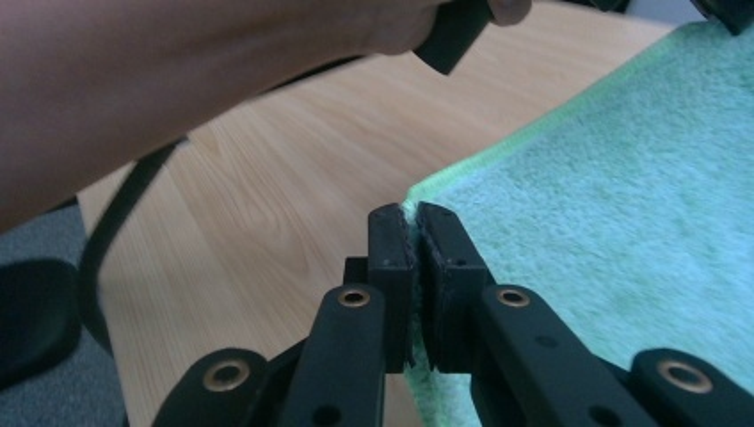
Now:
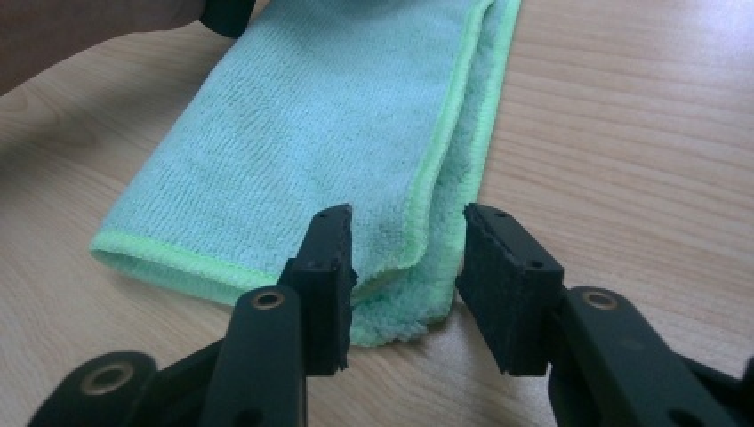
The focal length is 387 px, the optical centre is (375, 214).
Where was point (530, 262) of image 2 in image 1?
on the gripper
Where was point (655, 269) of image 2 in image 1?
out of view
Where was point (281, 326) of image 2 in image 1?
on the gripper
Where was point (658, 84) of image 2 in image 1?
out of view
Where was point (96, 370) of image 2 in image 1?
on the gripper
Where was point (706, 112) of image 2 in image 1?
out of view
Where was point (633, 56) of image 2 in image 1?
out of view
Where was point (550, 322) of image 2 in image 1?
on the gripper
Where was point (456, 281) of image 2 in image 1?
moved
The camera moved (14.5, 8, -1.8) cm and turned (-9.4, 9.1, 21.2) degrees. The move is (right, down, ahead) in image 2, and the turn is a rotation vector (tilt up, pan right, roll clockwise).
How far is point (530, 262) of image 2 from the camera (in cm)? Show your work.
In image 1: it moves with the camera, so can't triangulate
Estimated depth: about 7.2 cm
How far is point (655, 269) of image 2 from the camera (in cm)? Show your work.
In image 1: out of view, so can't triangulate
Estimated depth: about 10.9 cm
